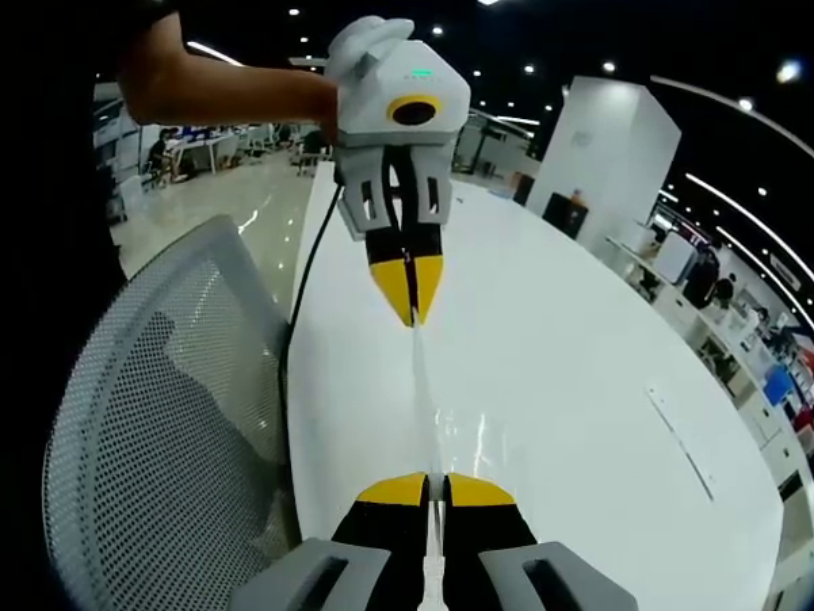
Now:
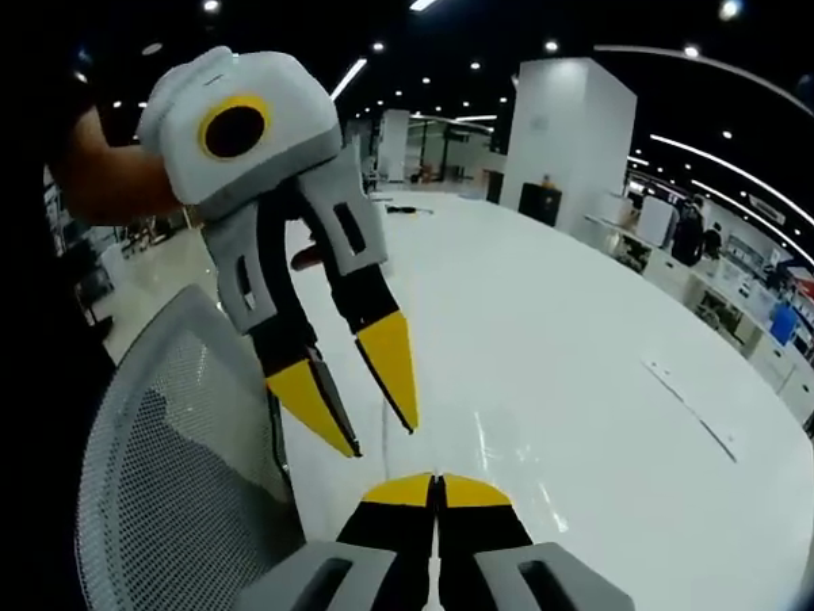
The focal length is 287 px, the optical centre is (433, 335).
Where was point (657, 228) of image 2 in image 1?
[674, 265]
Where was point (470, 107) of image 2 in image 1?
[514, 108]
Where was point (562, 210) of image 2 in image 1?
[585, 227]
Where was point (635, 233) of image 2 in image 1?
[652, 265]
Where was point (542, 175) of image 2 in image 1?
[573, 189]
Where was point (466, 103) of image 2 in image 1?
[511, 104]
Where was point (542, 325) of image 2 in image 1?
[555, 332]
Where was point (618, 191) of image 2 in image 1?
[643, 221]
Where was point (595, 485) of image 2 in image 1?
[585, 494]
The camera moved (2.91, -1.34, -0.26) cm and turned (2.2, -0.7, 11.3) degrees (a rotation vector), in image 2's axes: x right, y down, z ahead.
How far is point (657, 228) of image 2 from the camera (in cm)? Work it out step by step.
Match in image 1: (674, 265)
Lens distortion: too large to triangulate
Depth by eye: about 158.2 cm
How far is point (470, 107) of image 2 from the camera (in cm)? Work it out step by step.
Match in image 1: (514, 108)
Lens distortion: too large to triangulate
Depth by eye: about 440.0 cm
